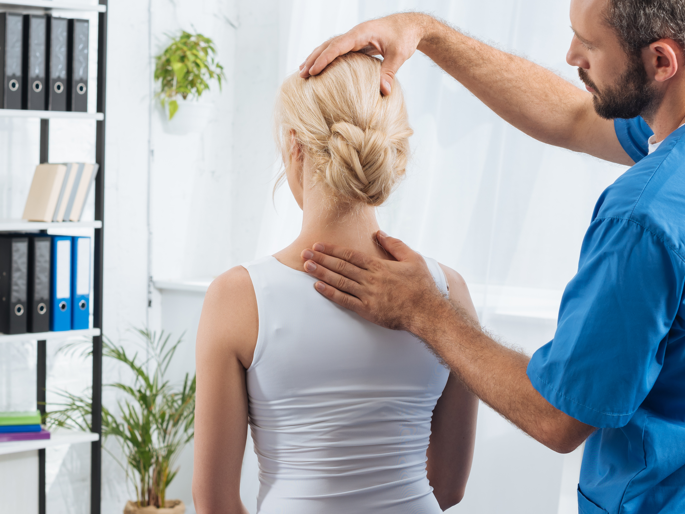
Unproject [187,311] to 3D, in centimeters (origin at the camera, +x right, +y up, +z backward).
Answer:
(-60, -21, -410)

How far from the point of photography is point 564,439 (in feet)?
3.77

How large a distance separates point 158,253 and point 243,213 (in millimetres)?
420

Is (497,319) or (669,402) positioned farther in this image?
(497,319)

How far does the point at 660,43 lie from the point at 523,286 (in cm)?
220

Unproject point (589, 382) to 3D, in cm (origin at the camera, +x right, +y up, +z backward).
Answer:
(25, -13, -107)

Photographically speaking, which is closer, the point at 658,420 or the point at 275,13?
the point at 658,420

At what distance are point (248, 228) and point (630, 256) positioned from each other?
342 centimetres

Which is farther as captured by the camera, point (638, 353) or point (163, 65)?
point (163, 65)

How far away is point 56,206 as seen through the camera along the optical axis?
132 inches

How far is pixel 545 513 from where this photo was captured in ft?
10.6

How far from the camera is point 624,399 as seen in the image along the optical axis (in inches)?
41.9

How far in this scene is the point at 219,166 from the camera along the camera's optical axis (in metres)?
4.41

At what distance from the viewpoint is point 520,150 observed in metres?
3.29

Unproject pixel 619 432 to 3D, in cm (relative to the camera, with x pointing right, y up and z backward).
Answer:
(30, -19, -114)

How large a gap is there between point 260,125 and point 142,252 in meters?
0.72

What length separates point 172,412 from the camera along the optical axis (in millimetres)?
3689

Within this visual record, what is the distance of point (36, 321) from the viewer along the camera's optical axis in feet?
10.8

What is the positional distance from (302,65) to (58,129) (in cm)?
261

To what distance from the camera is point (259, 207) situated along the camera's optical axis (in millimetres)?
4358

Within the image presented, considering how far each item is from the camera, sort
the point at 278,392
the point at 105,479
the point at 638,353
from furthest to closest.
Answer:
the point at 105,479 > the point at 278,392 > the point at 638,353

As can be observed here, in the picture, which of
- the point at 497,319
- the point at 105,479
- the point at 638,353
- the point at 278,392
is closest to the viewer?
the point at 638,353

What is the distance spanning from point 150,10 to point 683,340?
11.0 feet
